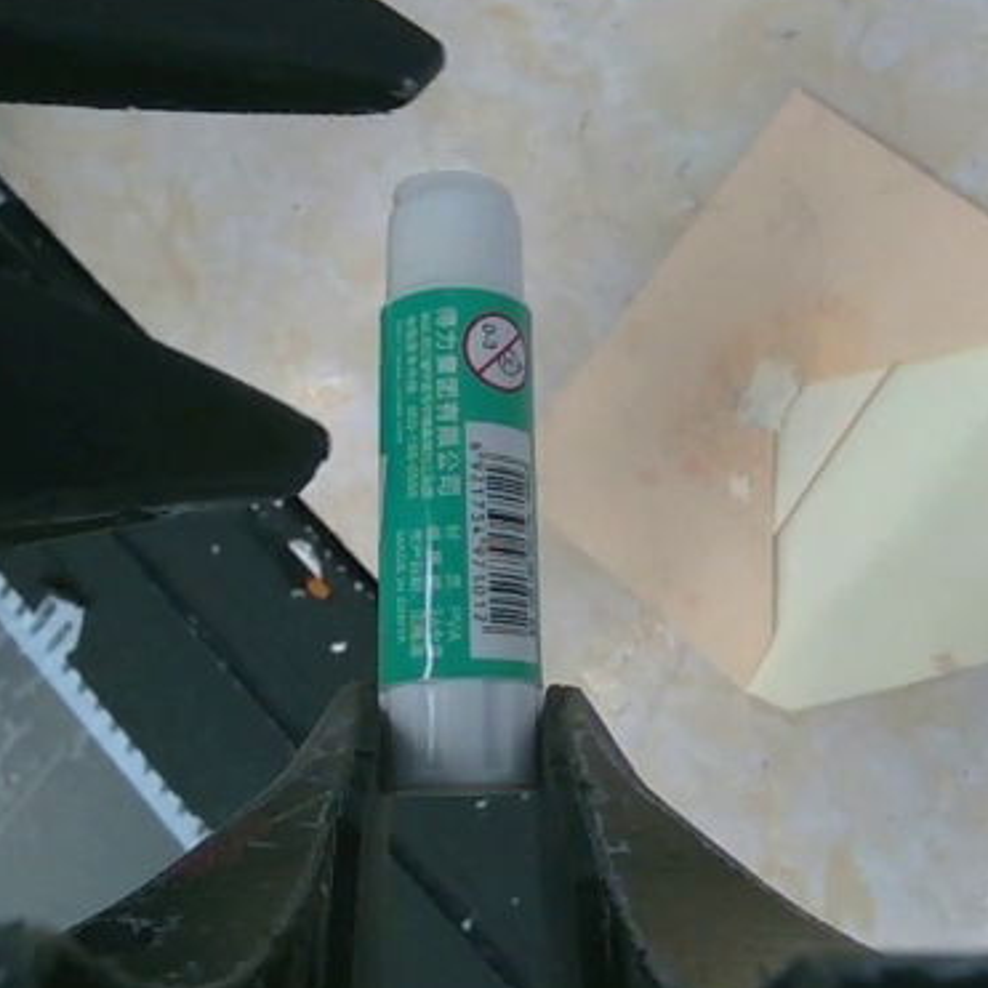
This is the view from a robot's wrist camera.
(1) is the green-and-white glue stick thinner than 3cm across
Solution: yes
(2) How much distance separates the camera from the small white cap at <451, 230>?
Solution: 14.1cm
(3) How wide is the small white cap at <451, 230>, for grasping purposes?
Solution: 1.6cm
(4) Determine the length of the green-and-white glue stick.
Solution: 7.5cm
